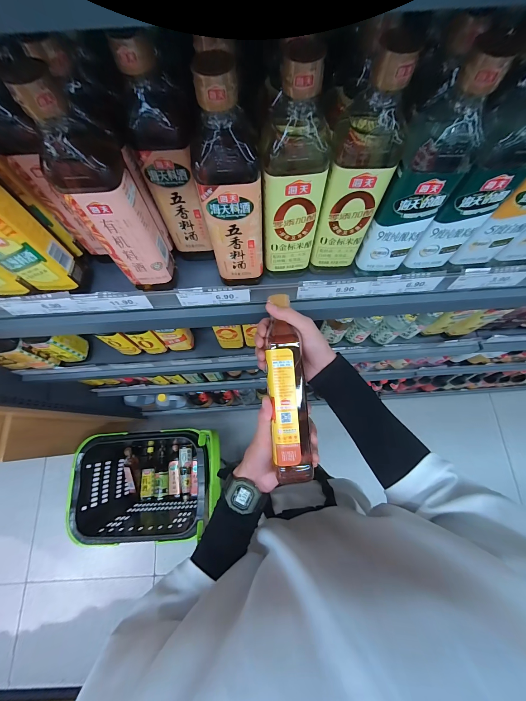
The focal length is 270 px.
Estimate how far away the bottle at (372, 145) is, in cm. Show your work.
Opposite edges: (391, 27), (344, 267)
Actual span ≈ 27.3 cm
Apparent span = √((391 - 344)² + (267 - 27)²) = 245 px
Depth = focal length × actual span / apparent span = 270 × 27.3 / 245 = 30.1 cm
